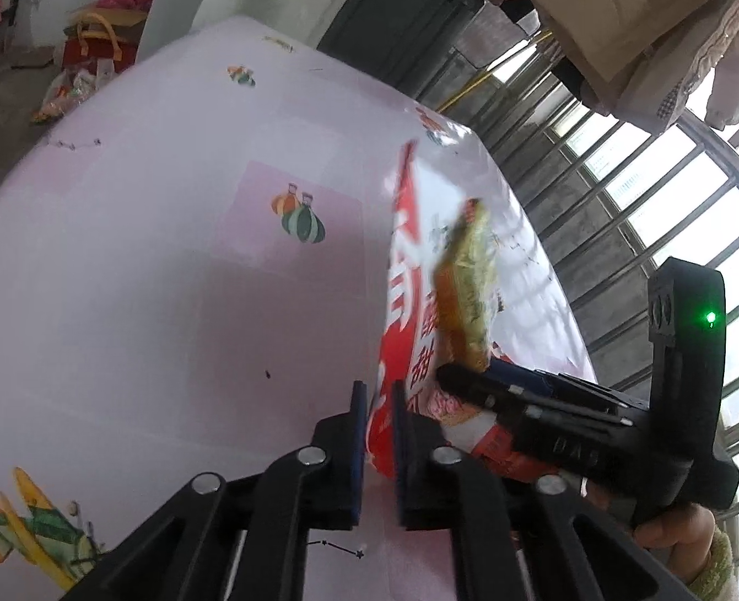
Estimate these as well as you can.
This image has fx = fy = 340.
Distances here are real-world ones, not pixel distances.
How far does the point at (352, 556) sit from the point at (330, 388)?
~8 cm

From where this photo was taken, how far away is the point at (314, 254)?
~21 cm

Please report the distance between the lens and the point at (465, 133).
~62 cm

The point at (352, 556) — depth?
~12 cm

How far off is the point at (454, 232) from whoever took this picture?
~17 cm

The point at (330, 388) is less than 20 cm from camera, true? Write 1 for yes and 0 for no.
1

